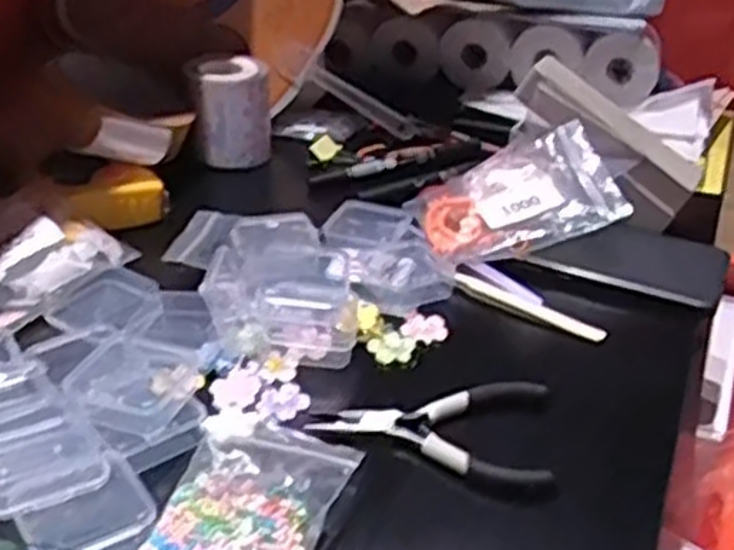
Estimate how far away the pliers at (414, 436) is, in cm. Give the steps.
Opposite edges: (304, 425), (554, 482)
Physical size across the view ≈ 11.8 cm
Apparent size = √((554 − 304)² + (482 − 425)²) = 256 px
Focal length ≈ 950 px
Depth = focal length × physical size / apparent size = 950 × 11.8 / 256 = 43.8 cm
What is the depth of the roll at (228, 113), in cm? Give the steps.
Opposite edges: (225, 56), (225, 170)
Physical size across the view ≈ 7.9 cm
Apparent size = 170 − 56 = 114 px
Depth = focal length × physical size / apparent size = 950 × 7.9 / 114 = 65.8 cm
